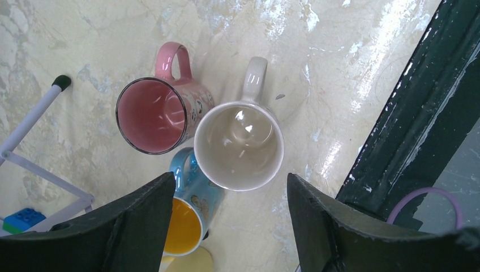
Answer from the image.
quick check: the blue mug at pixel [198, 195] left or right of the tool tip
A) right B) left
B)
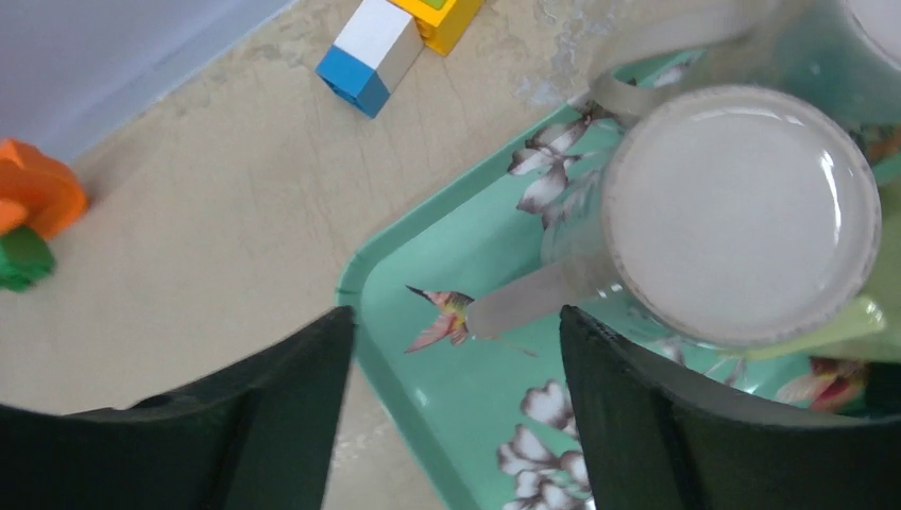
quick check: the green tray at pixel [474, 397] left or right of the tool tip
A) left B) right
B)
